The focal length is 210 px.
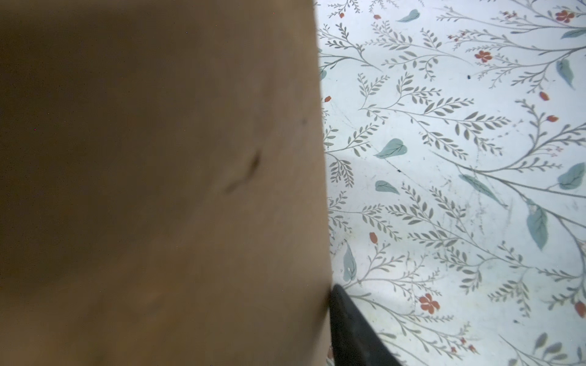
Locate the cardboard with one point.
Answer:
[158,190]

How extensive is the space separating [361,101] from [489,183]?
0.140 meters

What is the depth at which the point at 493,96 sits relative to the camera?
0.209 metres

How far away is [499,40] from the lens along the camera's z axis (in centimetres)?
22.3

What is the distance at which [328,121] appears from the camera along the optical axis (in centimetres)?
23.0

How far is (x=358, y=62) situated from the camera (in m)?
0.244

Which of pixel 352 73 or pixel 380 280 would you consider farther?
pixel 352 73

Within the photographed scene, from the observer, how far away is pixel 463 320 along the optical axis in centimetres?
16.7

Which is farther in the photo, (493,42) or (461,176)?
(493,42)

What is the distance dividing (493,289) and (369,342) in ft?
0.604

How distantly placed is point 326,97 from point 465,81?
0.478 ft

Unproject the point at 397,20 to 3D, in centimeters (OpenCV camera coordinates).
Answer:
(13.9, -18.1, 25.0)

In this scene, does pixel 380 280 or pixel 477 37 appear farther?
pixel 477 37

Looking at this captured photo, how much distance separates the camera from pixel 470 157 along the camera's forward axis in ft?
0.649

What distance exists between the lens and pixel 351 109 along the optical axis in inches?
9.06

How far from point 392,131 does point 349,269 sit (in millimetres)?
138

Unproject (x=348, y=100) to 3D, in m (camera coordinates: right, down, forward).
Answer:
(0.074, -0.084, 0.233)

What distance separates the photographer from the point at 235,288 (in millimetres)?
82
